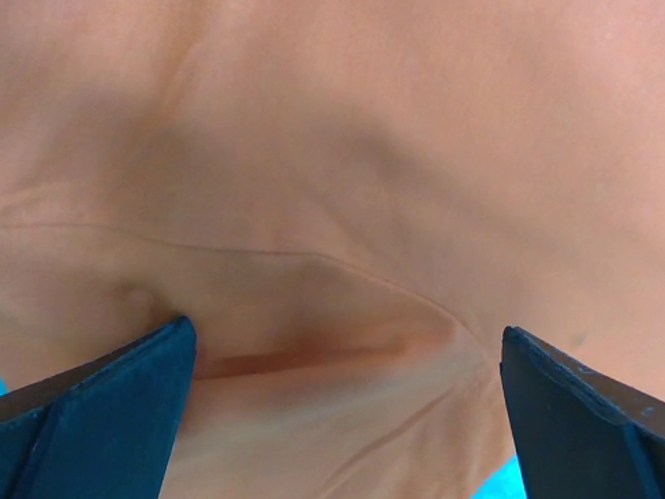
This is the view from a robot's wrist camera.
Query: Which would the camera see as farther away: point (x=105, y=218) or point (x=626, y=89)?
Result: Point (x=626, y=89)
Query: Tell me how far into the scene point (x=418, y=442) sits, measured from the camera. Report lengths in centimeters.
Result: 19.8 centimeters
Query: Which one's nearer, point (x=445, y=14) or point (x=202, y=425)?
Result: Point (x=445, y=14)
